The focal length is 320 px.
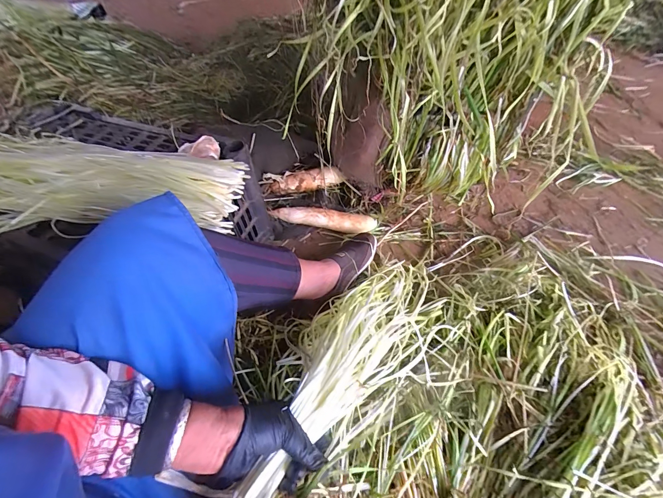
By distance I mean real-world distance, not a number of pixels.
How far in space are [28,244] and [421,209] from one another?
2.779ft

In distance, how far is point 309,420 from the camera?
378 millimetres

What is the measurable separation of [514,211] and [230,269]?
835mm

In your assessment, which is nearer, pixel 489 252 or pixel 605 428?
pixel 605 428

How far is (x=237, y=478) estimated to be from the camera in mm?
330

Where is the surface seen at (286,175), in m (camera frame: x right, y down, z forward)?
(-0.128, -0.212, 0.905)

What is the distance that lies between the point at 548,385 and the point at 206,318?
1.970 feet

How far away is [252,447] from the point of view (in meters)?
0.324

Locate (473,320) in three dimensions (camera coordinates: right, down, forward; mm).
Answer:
(300, 151, 669)

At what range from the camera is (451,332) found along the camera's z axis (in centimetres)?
64.0

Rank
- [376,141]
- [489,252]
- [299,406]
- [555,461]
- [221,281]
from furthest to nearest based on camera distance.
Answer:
[489,252] > [376,141] > [555,461] > [221,281] > [299,406]

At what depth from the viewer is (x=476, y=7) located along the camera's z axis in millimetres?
439

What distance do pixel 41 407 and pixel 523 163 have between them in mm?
1258

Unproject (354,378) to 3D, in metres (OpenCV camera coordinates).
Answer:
(0.033, 0.182, 0.443)

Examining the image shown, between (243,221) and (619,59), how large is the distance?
2.047 metres

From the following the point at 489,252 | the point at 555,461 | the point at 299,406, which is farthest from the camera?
the point at 489,252

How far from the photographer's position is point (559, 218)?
89.5 centimetres

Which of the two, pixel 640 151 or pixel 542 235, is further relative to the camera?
pixel 640 151

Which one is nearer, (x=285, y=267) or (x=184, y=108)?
(x=285, y=267)

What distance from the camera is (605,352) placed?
24.59 inches

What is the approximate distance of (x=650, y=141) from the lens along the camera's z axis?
1148 millimetres

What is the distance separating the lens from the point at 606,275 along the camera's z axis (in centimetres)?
77.3

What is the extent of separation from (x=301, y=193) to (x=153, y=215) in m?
0.554
